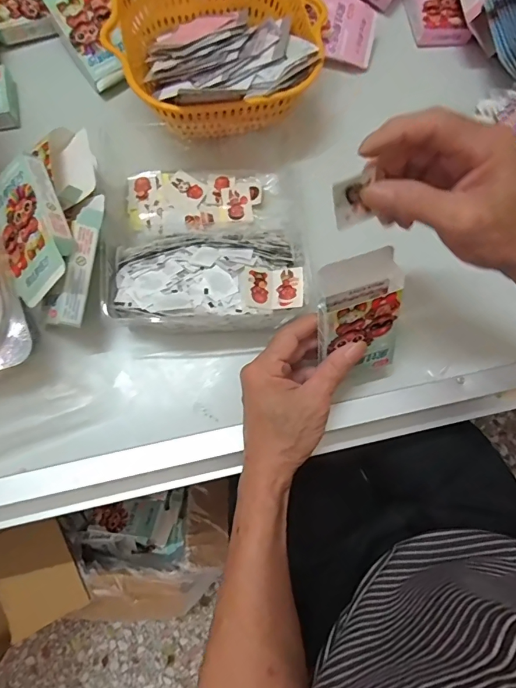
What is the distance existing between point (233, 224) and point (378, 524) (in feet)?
1.17

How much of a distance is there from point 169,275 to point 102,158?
187 millimetres

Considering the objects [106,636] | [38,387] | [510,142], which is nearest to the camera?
[510,142]

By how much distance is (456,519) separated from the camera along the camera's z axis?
17.91 inches

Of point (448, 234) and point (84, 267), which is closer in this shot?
point (448, 234)

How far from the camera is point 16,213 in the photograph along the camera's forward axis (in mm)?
371

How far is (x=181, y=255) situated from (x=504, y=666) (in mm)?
378

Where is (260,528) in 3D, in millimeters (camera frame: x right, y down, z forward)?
(2, 142, 334)

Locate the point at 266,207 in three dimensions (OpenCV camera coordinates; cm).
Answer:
(0.9, -15.1, 48.0)

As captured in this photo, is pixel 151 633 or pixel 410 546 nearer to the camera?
pixel 410 546

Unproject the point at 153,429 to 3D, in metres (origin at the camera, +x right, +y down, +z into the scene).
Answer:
(-0.101, 0.082, 0.418)

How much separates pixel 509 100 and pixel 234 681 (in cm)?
63.4

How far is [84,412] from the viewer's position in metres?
0.42

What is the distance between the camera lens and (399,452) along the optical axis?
1.782 ft

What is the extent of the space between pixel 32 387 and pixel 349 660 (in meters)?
0.36

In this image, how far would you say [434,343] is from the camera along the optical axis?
44.8 centimetres

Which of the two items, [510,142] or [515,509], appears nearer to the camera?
[510,142]

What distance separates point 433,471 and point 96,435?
385 millimetres

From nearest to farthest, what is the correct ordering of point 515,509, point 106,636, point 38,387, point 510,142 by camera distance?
point 510,142, point 38,387, point 515,509, point 106,636

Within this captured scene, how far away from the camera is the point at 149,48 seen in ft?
1.64

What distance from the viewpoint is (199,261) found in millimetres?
404

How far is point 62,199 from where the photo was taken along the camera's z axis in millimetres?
393

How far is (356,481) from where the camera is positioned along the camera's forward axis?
53.3cm
